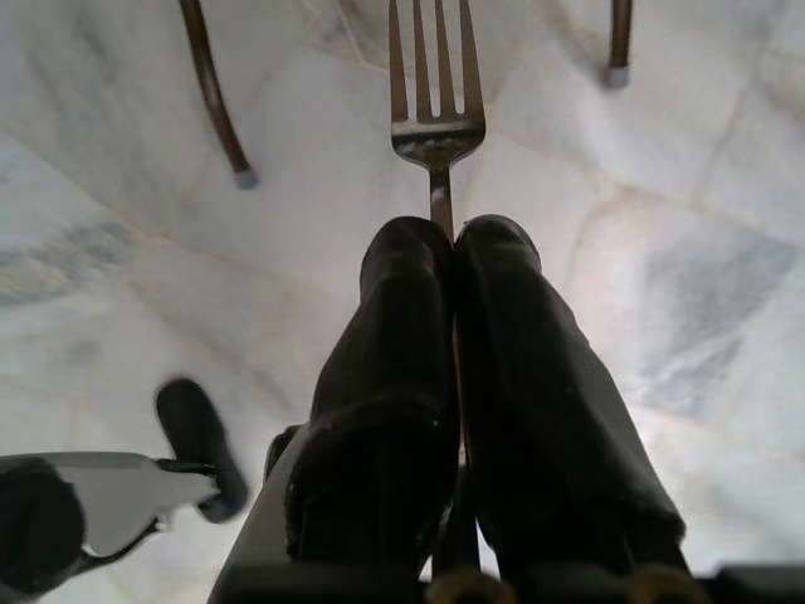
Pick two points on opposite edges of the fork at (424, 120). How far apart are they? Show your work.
Real size ≈ 2.2 cm
Endpoints: (391, 121), (484, 119)
Size in pixels = √((484 − 391)² + (121 − 119)²) = 93 px
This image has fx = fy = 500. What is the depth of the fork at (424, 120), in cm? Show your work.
Depth = focal length × real size ÷ size in pixels = 500 × 2.2 ÷ 93 = 11.8 cm
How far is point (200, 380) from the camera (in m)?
0.619
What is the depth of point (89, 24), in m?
0.605
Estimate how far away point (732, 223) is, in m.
0.567
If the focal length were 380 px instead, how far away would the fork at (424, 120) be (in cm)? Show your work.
Depth = focal length × real size ÷ size in pixels = 380 × 2.2 ÷ 93 = 9.0 cm
